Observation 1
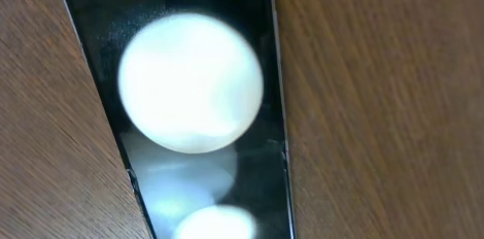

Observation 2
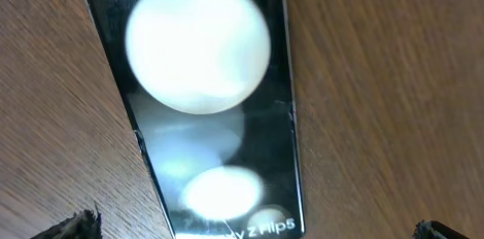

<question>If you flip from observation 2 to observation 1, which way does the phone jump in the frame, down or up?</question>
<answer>down</answer>
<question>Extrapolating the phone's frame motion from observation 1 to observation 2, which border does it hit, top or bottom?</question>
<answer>top</answer>
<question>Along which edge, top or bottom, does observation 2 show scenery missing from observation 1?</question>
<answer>bottom</answer>
